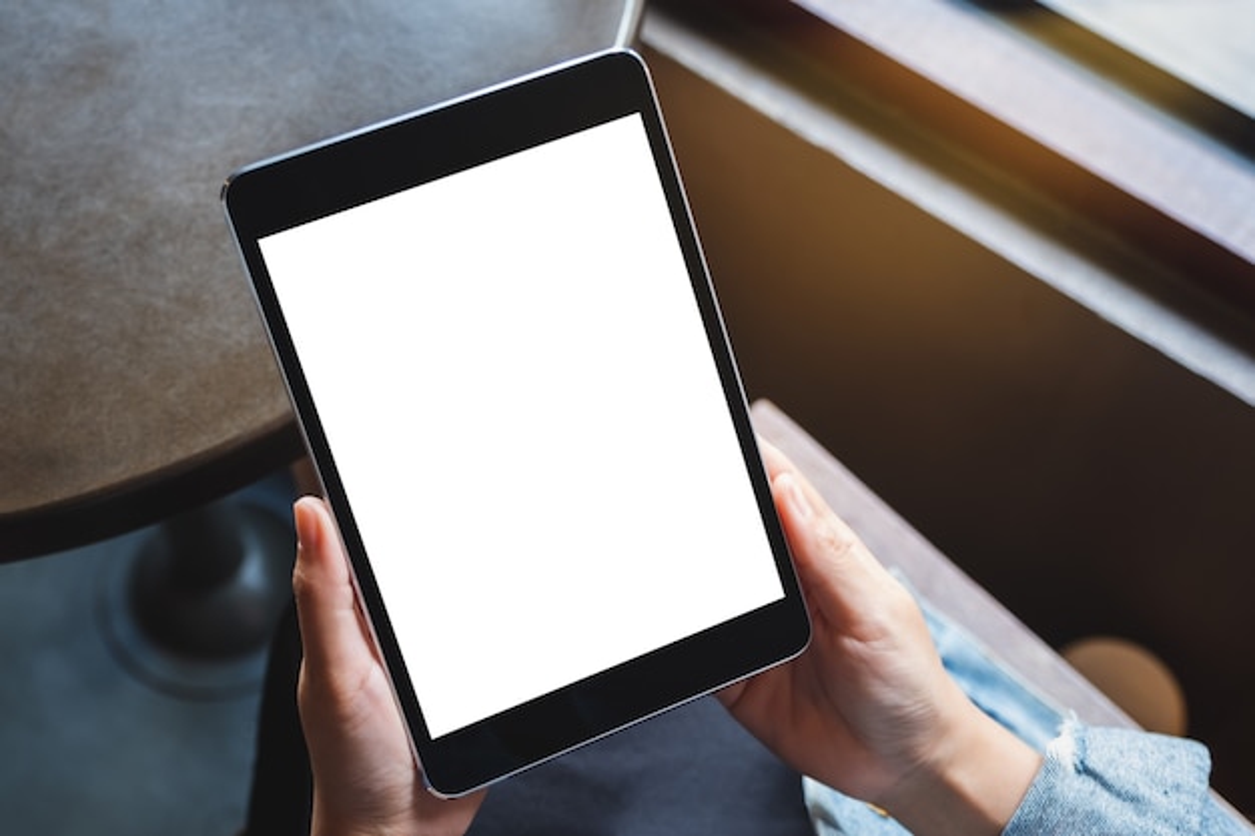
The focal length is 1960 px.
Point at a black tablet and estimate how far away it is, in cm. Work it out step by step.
Location: (524, 413)
Opposite edges: (440, 107), (608, 732)
Span in pixels = sqrt((608 - 440)^2 + (732 - 107)^2) = 647 px
True span ≈ 20.0 cm
Distance from the camera = focal length * true span / span in pixels = 1960 * 20.0 / 647 = 60.6 cm
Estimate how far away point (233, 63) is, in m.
0.70
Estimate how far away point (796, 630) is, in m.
0.63
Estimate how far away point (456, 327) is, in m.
0.60
